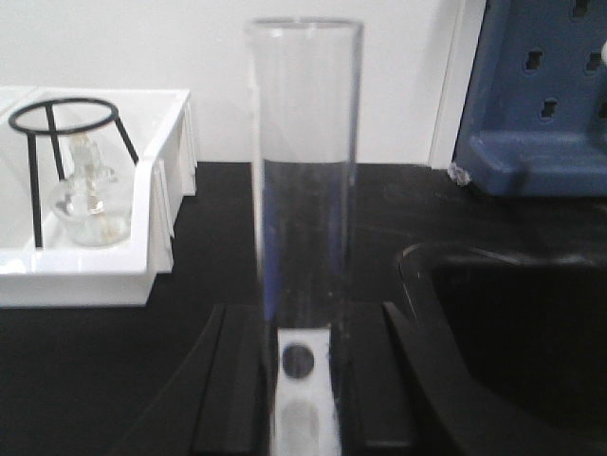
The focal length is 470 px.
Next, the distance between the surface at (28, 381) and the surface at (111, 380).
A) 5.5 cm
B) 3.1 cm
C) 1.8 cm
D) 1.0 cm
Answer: A
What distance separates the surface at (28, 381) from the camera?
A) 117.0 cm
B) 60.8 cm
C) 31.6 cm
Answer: C
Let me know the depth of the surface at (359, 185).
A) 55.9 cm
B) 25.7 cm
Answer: A
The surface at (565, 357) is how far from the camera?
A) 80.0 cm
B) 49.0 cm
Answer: B
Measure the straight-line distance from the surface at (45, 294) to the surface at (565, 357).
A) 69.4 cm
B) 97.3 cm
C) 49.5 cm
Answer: C
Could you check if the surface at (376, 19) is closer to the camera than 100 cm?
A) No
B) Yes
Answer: B
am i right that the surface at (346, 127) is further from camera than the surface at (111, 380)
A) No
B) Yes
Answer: A
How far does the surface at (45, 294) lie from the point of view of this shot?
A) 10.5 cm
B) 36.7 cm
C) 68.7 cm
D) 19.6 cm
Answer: B
